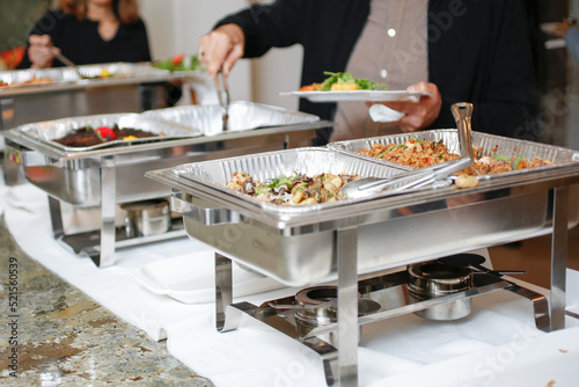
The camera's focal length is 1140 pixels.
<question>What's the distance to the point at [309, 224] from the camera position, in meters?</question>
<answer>about 1.38 m</answer>
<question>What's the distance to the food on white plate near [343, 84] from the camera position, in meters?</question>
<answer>about 1.97 m</answer>
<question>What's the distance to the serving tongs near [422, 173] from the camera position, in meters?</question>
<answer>about 1.48 m</answer>
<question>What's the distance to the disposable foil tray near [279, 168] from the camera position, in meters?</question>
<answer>about 1.66 m</answer>
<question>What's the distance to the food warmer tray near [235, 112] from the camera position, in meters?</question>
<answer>about 2.35 m</answer>
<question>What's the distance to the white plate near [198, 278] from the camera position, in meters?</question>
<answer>about 1.80 m</answer>
